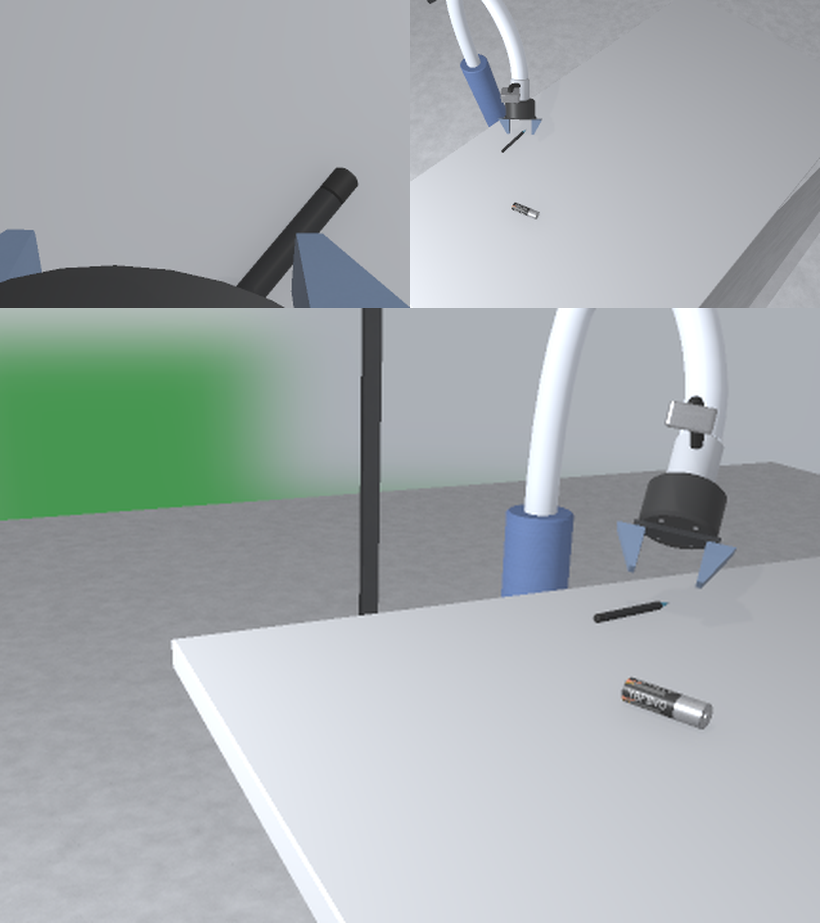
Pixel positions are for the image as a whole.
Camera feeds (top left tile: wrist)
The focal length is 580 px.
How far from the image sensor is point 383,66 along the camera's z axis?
8.10 inches

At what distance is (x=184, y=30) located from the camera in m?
0.202

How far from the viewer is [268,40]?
0.204m

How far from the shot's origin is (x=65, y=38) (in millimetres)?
197

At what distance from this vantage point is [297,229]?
18.1 centimetres

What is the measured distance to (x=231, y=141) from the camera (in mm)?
195

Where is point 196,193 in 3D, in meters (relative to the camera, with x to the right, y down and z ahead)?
(-0.002, 0.013, 0.190)

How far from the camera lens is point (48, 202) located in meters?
0.185

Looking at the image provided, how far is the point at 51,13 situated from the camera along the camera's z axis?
0.198 metres

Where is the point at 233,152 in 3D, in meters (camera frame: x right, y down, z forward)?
(0.010, 0.000, 0.194)
